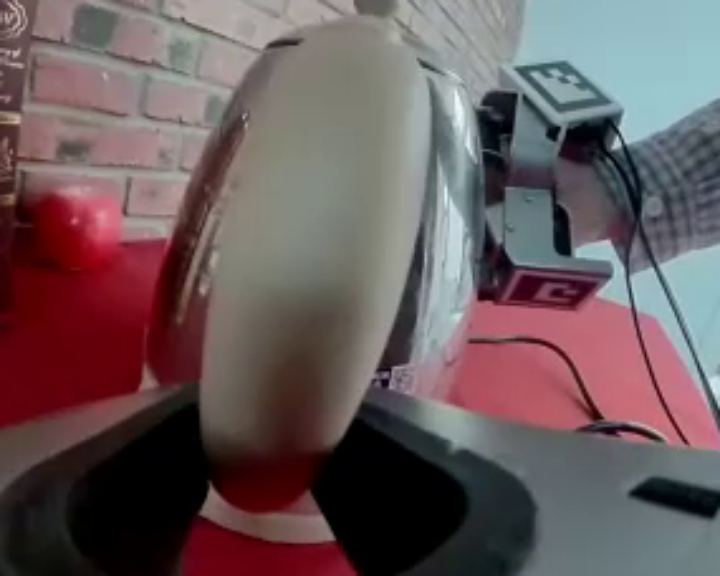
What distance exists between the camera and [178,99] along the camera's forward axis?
361 mm

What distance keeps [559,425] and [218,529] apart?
0.822 ft

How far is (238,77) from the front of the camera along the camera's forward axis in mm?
417

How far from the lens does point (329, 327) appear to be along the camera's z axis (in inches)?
2.64

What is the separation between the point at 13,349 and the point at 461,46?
1.17 metres

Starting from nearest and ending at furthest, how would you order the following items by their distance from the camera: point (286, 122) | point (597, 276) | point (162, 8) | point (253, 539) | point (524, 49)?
point (286, 122) < point (253, 539) < point (597, 276) < point (162, 8) < point (524, 49)

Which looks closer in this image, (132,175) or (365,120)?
(365,120)

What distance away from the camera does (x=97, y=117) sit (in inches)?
11.49

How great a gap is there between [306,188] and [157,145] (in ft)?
1.30

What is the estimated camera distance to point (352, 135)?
0.06 metres

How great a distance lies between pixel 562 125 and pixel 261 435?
23.1 centimetres

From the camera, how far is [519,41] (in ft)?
4.79

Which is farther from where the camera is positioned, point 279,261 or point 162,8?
point 162,8

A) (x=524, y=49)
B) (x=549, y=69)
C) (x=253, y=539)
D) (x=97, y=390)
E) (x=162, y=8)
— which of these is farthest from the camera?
(x=524, y=49)

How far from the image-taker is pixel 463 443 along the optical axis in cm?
7.8

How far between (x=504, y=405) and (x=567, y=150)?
18.7 centimetres

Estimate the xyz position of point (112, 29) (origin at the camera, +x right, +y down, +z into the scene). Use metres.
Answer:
(-0.232, -0.249, 0.261)

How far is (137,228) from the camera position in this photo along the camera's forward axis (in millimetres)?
388

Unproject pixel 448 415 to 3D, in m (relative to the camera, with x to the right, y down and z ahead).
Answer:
(0.020, 0.028, 0.088)

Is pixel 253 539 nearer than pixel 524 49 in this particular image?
Yes

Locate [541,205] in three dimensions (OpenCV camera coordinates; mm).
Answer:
(106, -43, 219)

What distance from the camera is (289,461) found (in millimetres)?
79
